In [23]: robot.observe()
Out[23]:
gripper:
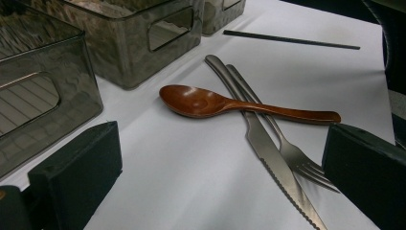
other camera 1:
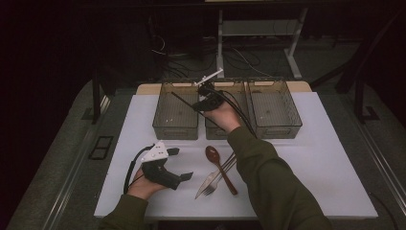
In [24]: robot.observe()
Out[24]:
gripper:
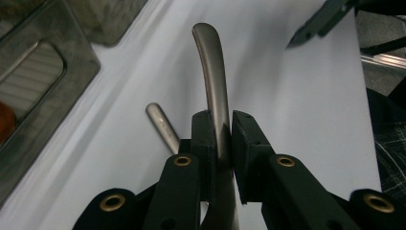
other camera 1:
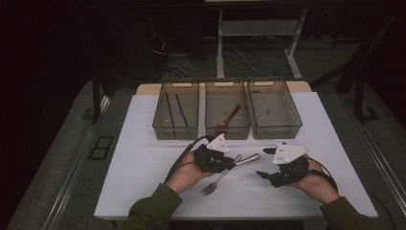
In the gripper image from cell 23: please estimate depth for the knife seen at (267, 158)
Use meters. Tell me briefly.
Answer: 0.179 metres from the camera.
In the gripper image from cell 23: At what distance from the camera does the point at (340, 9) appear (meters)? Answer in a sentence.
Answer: Its depth is about 0.476 metres.
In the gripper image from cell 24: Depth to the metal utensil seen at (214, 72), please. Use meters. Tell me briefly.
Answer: About 0.117 metres.
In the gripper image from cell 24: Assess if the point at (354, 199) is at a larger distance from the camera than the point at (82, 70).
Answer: No
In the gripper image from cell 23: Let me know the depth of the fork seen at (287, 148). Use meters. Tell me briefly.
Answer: Looks like 0.190 metres.
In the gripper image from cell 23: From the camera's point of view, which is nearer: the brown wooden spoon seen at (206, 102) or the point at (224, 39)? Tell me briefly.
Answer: Closer: the brown wooden spoon seen at (206, 102)
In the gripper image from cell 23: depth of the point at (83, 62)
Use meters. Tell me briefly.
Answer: 0.162 metres, roughly.
